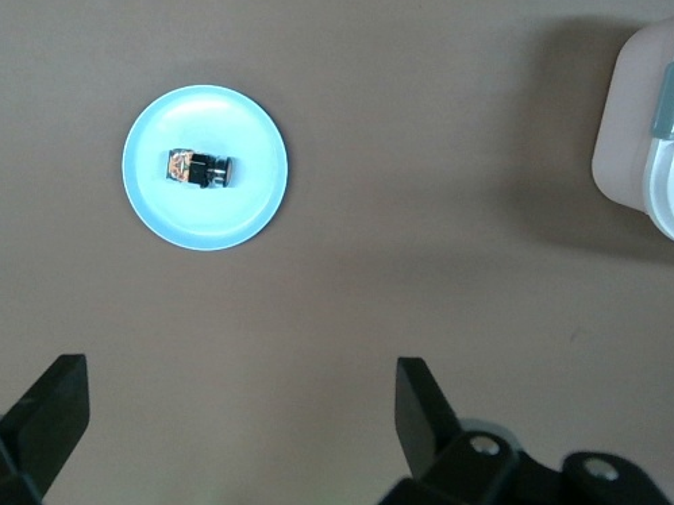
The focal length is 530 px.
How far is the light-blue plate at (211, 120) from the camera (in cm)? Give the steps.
Real size ≈ 18.6 cm
Opposite edges: (205, 85), (205, 250)
Size in pixels = 250 − 85 = 165 px
Depth = focal length × real size ÷ size in pixels = 530 × 18.6 ÷ 165 = 59.7 cm
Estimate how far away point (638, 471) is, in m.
0.096
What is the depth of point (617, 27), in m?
0.566
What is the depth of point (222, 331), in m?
0.630
